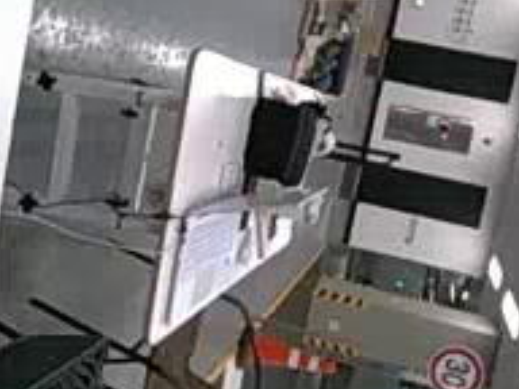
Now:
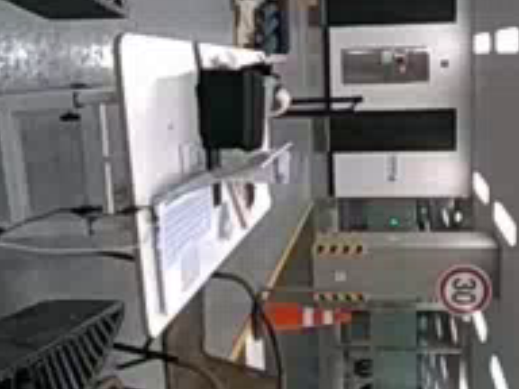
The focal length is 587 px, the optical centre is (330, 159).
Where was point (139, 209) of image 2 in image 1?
[171, 217]
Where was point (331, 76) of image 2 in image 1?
[373, 127]
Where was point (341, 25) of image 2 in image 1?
[396, 81]
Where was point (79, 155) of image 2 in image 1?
[121, 147]
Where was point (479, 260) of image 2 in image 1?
[478, 346]
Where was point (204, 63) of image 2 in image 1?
[265, 92]
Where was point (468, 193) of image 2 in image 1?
[481, 274]
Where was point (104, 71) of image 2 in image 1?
[164, 72]
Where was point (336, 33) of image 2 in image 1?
[389, 87]
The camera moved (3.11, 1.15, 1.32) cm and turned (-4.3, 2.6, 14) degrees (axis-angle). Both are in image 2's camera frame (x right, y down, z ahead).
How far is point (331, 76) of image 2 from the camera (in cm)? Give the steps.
Same point in image 1: (373, 127)
Lens distortion: small
With the camera's turn undone = (373, 127) rotated by (4.3, -2.6, -14) degrees = (332, 77)
Parallax in x = 332 - 331 = 1 px, too small to triangulate
Depth by eye: about 1046.3 cm
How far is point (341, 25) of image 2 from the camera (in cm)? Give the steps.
Same point in image 1: (396, 81)
Lens distortion: small
With the camera's turn undone = (396, 81) rotated by (4.3, -2.6, -14) degrees = (344, 26)
Parallax in x = 344 - 341 = 3 px, too small to triangulate
Depth by eye: about 1035.0 cm
